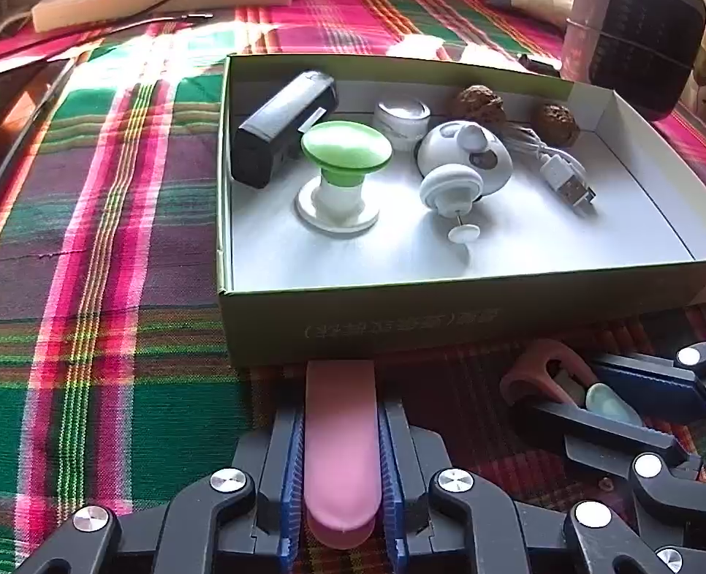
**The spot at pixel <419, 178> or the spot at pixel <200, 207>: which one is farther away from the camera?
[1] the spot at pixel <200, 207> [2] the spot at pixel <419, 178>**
[2] the spot at pixel <419, 178>

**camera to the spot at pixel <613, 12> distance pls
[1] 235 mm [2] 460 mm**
[1] 235 mm

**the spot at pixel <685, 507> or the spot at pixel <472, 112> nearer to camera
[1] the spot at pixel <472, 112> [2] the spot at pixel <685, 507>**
[2] the spot at pixel <685, 507>

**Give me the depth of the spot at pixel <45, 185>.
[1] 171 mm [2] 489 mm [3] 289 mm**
[1] 171 mm

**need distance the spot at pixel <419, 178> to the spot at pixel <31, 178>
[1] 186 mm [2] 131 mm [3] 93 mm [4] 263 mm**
[1] 186 mm

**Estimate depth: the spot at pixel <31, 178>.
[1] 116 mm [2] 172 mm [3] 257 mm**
[2] 172 mm

